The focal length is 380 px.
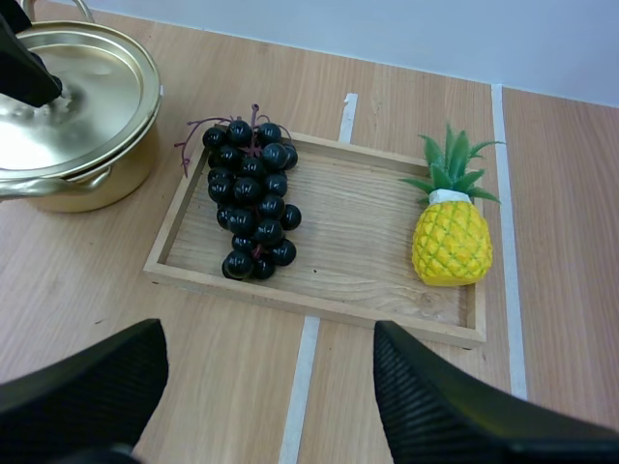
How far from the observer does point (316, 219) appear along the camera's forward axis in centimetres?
32.8

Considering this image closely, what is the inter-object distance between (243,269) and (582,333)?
0.284 m

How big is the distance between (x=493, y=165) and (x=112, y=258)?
37.0cm

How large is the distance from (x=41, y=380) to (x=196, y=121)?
1.123 feet

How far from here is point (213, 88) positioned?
0.400 meters

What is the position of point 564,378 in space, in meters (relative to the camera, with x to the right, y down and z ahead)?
(0.199, 0.113, 0.292)

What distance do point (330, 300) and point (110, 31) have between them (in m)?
0.295

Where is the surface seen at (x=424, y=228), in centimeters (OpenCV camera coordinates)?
(8.5, -0.5, 28.3)

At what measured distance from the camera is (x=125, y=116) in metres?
0.285

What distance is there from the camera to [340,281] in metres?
0.304

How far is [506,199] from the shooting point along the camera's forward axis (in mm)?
364

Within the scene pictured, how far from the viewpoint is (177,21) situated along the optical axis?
43.8cm

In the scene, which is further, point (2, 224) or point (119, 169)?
point (2, 224)

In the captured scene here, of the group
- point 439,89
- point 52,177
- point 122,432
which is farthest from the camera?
point 439,89

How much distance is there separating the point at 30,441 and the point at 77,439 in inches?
0.52

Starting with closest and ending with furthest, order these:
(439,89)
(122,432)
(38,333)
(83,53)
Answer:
1. (122,432)
2. (38,333)
3. (83,53)
4. (439,89)

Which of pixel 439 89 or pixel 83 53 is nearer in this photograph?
pixel 83 53

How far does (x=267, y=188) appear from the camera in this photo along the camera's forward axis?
0.287 meters

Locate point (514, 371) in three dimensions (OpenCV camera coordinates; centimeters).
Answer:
(15.8, 10.7, 29.1)

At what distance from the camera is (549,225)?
35.4cm

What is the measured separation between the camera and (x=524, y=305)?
0.316m

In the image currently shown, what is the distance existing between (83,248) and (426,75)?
0.398 meters

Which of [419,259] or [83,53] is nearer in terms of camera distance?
[419,259]
